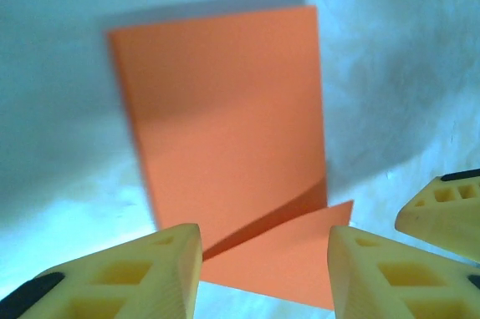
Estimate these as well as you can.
[INFO] gripper advance needed to reach the orange sheet seen at 222,89: 6.3 cm.
[INFO] the orange sheet seen at 222,89 in-plane end effector correction: Left 1.8 cm; up 2.2 cm.
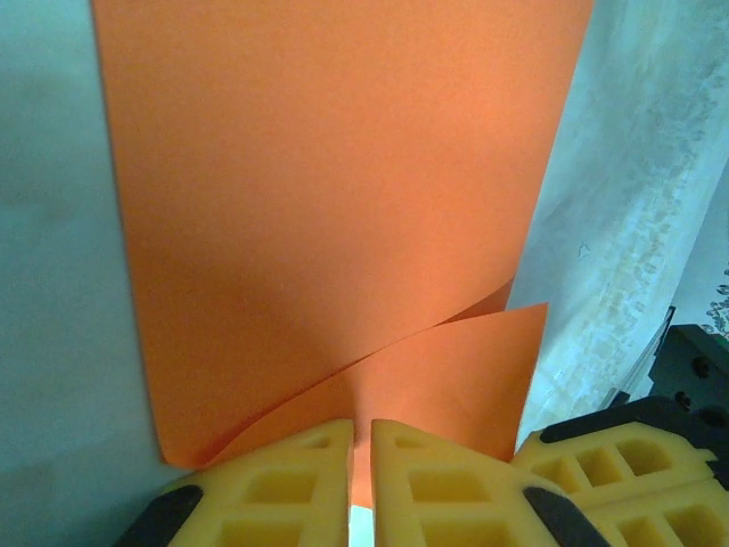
[INFO] the orange sheet seen at 330,160 in-plane end effector correction: Left 0.5 cm; up 5.8 cm.
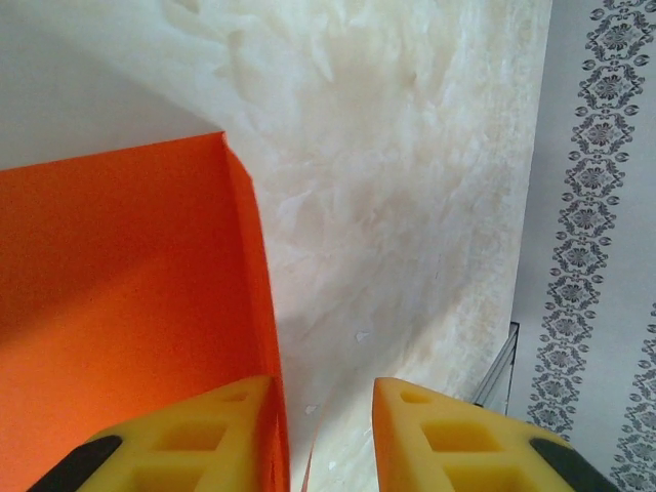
[INFO] the orange sheet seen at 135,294 in-plane end effector correction: Left 5.5 cm; up 0.9 cm.
